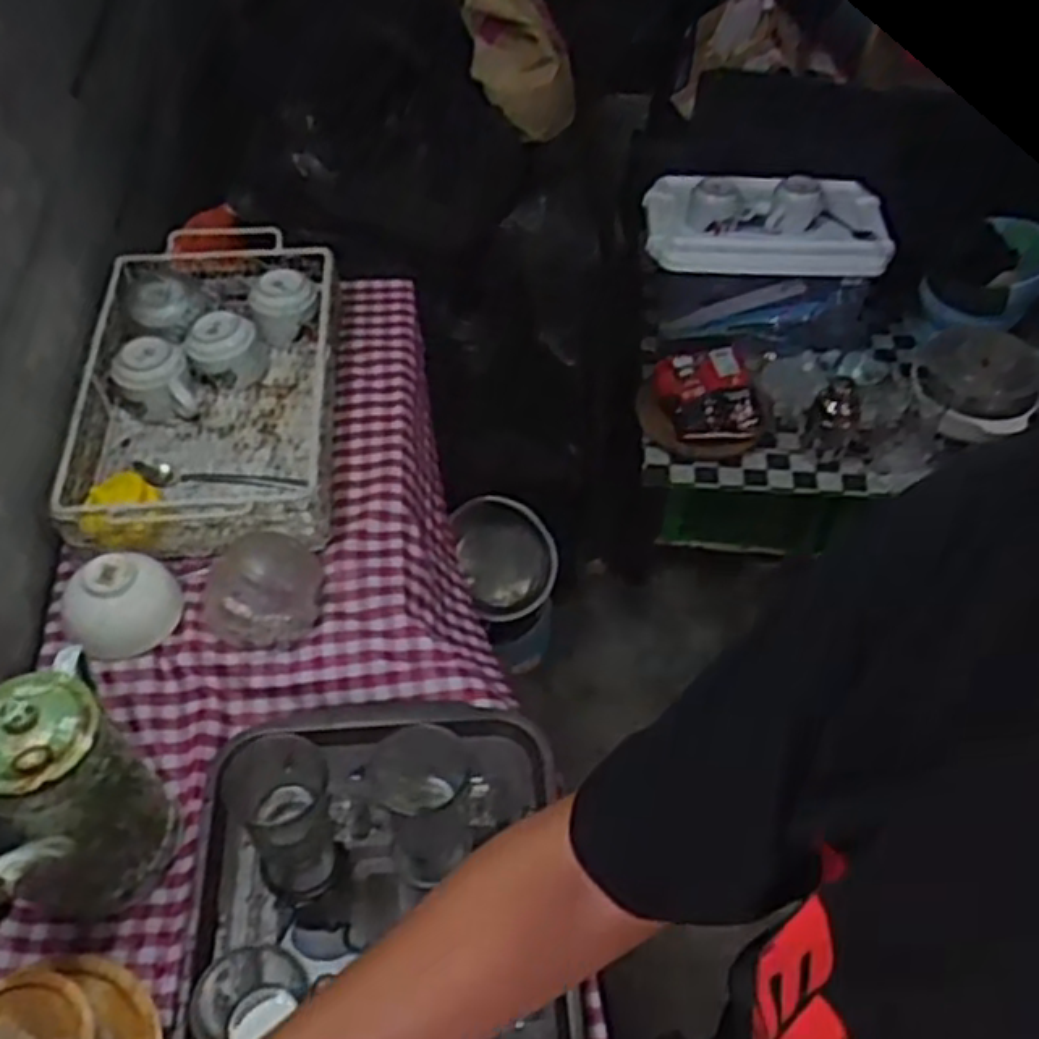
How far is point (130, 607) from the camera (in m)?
0.941
